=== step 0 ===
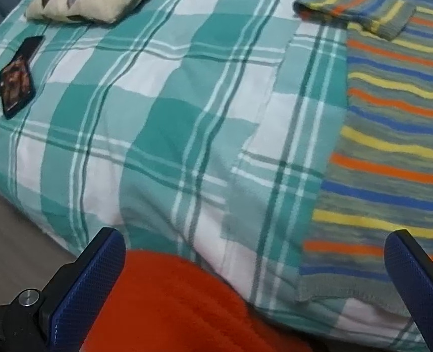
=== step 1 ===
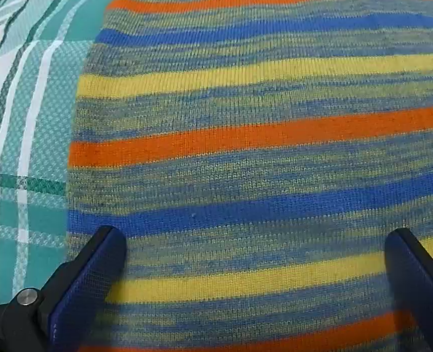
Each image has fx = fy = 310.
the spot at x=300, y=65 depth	4.6 inches.
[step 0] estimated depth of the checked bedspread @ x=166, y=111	14.1 inches.
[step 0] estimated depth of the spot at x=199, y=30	16.3 inches.
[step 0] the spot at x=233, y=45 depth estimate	14.9 inches.
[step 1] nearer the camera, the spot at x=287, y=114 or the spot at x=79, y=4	The spot at x=287, y=114.
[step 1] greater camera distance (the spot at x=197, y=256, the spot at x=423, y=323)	The spot at x=197, y=256.
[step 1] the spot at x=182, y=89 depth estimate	4.6 inches.
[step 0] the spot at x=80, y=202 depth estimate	15.3 inches.
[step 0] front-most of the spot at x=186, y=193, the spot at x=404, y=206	The spot at x=404, y=206.
